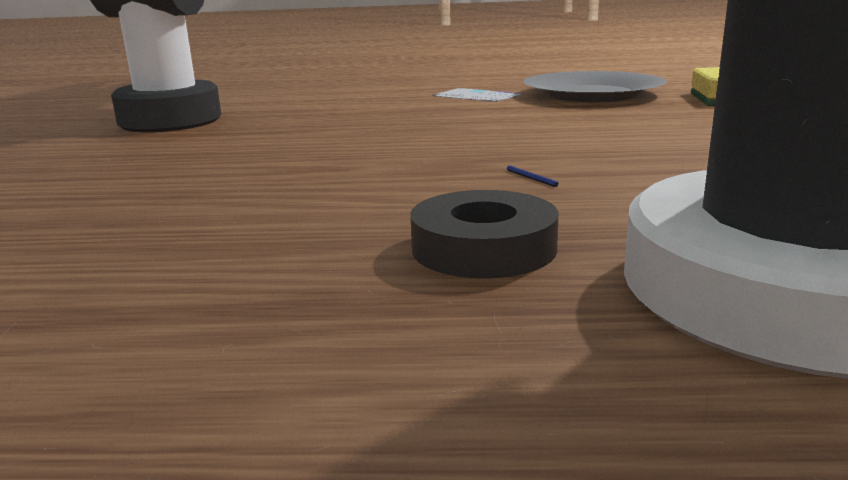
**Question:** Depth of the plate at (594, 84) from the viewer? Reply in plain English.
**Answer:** Judging by eye, the plate at (594, 84) is 762 mm from the camera.

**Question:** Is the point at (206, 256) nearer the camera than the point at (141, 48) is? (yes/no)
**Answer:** yes

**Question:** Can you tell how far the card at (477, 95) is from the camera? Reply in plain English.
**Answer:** Judging by eye, the card at (477, 95) is 742 mm from the camera.

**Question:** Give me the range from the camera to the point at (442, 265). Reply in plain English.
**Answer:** The camera's distance to the point at (442, 265) comes out to 307 mm.

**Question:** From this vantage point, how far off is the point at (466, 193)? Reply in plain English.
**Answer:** Measured from the camera, the point at (466, 193) is 356 mm away.

